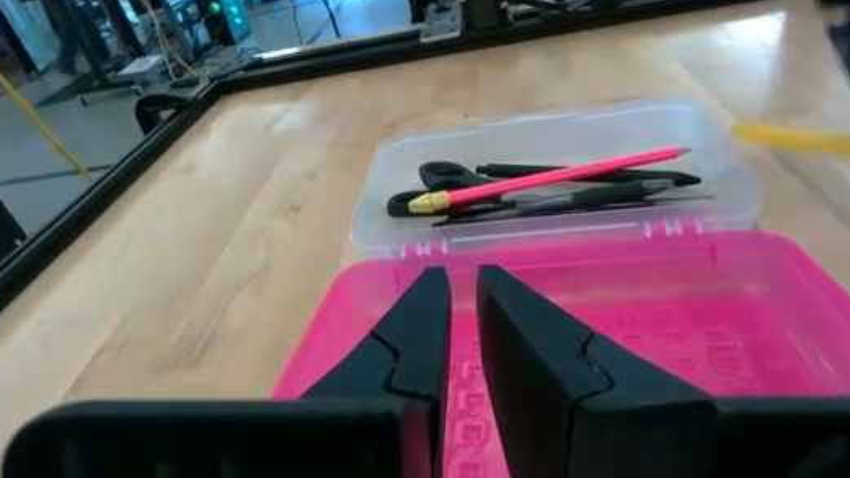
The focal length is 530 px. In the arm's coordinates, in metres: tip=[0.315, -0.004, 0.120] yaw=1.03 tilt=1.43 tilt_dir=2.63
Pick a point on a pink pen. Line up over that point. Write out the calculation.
Pink pen: pixel (566, 177)
Spot straight below the gripper: below the picture
Error right in the picture: about 0.074 m
Error up in the picture: about 0.221 m
Picture right, in the arm's axes = (cos(yaw), sin(yaw)) = (cos(1.03), sin(1.03)) = (0.515, 0.857)
Picture up, in the arm's axes = (-sin(yaw), cos(yaw)) = (-0.857, 0.515)
Move = error right * picture right + error up * picture up = 0.074 * (0.515, 0.857) + 0.221 * (-0.857, 0.515) = (-0.151, 0.177) m
Target = tip + move = (0.315, -0.004) + (-0.151, 0.177) = (0.164, 0.173) m
Length of the move = sqrt((-0.151)^2 + 0.177^2) = 0.233 m
Lined up before moving (within 0.02 m)? 0.233 >= 0.02, so no
